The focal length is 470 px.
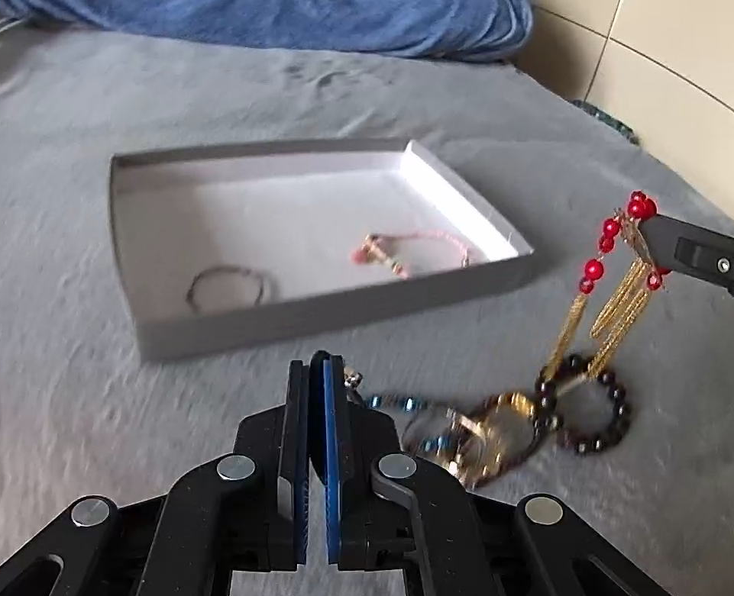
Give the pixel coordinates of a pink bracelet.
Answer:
(415, 249)

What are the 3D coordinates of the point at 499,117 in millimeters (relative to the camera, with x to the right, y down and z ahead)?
(231, -301, 739)

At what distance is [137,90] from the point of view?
504 millimetres

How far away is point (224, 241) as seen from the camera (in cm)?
32.8

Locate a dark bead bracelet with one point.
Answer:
(586, 405)

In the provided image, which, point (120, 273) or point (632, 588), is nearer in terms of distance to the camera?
point (632, 588)

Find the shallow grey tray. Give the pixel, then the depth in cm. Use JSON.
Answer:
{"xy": [319, 306], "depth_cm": 26.3}

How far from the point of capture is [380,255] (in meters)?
0.347

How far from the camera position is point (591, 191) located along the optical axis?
1.912 ft

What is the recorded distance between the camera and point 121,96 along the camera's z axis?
48.2 cm

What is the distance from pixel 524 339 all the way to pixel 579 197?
0.321m

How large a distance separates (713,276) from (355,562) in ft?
0.525

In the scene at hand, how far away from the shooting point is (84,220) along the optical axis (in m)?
0.306

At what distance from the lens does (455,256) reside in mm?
379

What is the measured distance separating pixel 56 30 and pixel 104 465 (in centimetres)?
89.1

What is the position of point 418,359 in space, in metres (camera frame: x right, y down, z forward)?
(0.032, 0.038, 0.289)

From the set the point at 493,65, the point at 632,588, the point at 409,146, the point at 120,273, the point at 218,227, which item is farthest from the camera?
the point at 493,65

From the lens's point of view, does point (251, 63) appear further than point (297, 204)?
Yes

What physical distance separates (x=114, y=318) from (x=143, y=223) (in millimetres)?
98

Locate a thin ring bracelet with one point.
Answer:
(231, 287)

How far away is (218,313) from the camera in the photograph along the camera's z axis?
230 millimetres
